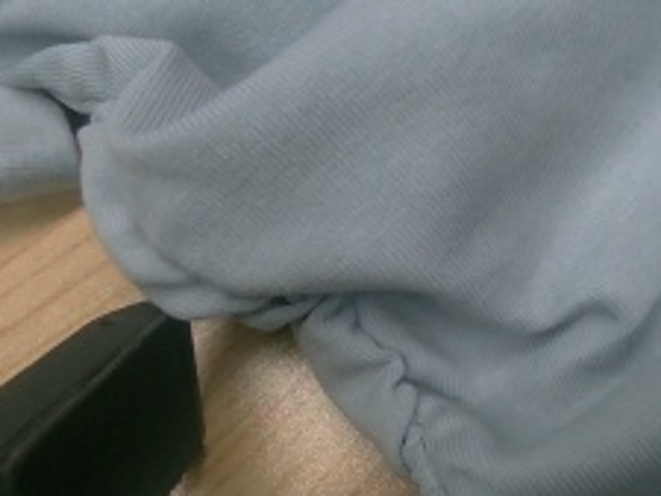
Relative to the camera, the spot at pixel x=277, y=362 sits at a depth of one hundred two millimetres.
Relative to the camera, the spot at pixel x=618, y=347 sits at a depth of eighty millimetres.
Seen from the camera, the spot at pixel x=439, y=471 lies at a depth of eighty-two millimetres.
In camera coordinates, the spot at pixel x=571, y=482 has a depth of seventy-five millimetres.
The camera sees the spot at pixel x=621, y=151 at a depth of eighty-six millimetres.
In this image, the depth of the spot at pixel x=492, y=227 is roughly eighty-four millimetres.
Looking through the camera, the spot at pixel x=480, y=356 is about eighty-five millimetres away.
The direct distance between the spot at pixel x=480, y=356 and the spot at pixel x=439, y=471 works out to sixteen millimetres.
